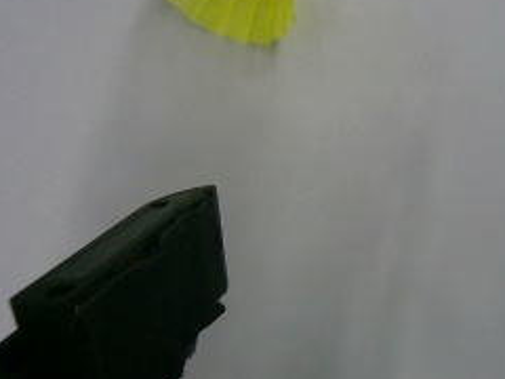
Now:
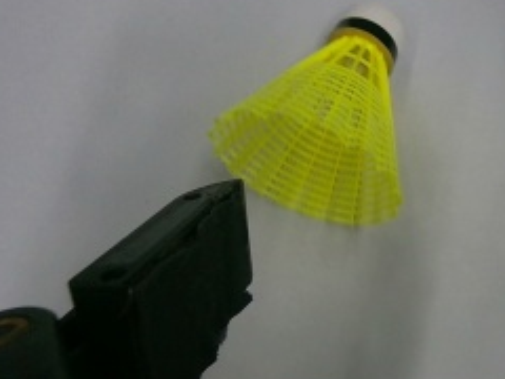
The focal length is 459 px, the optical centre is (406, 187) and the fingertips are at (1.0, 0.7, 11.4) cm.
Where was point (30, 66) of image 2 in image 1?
out of view
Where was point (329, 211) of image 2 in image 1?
[250, 33]
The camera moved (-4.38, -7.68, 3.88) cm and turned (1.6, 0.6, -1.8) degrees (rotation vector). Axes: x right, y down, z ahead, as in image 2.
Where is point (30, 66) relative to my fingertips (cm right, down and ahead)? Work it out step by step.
Same point in image 1: out of view, so can't triangulate
Depth: about 17.2 cm
Right of the camera: about -14.3 cm
Down from the camera: about -4.6 cm
From the fingertips = (right, down, depth) - fingertips = (-14.3, -4.6, 17.2) - (1.0, 0.7, 11.4) = (-15.3, -5.3, 5.8) cm
Between the fingers? no
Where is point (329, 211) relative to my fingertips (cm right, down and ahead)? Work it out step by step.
Same point in image 1: (250, 33)
Lens distortion: small
With the camera's turn undone = (250, 33) rotated by (-1.6, -0.6, 1.8) degrees = (251, 42)
Shift in y = 42 - 211 = -169 px
Pixels from centre = 42 - 187 = -145 px
Depth = (focal length * move down - pixels from centre * move ahead) / shift = (459 * (-7.68) - (-145) * 3.88) / (-169) = (-3525.12 - (-562.6)) / (-169) = -2962.52 / (-169) = 17.5 cm
Right of the camera = (x - centre x) * depth / focal length = (329 - 406) * 17.5 / 459 = -2.9 cm
Down from the camera = (y - centre y) * depth / focal length = (211 - 187) * 17.5 / 459 = 0.9 cm
From the fingertips = (right, down, depth) - fingertips = (-2.9, 0.9, 17.5) - (1.0, 0.7, 11.4) = (-3.9, 0.2, 6.1) cm
Between the fingers? no
